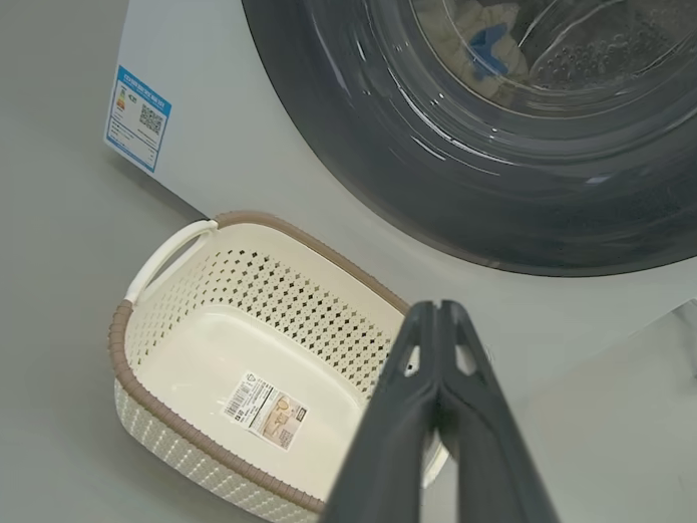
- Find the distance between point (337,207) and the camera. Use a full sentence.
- The distance from the camera to point (337,207) is 53.8 cm.
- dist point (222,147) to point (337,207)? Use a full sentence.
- The straight-line distance between point (222,147) and point (337,207) is 14.2 cm.
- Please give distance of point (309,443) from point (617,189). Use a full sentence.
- The 3D distance between point (309,443) and point (617,189) comes to 40.6 cm.
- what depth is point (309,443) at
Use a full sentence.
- Along the camera's viewing axis, point (309,443) is 54.9 cm out.
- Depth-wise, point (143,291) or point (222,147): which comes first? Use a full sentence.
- Of point (143,291) and point (222,147), the shallower in depth is point (143,291).
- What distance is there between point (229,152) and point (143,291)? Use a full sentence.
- Measured in 3D, the distance from point (229,152) to point (143,291) is 19.2 cm.
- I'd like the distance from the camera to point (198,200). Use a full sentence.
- Looking through the camera, point (198,200) is about 62.5 cm away.
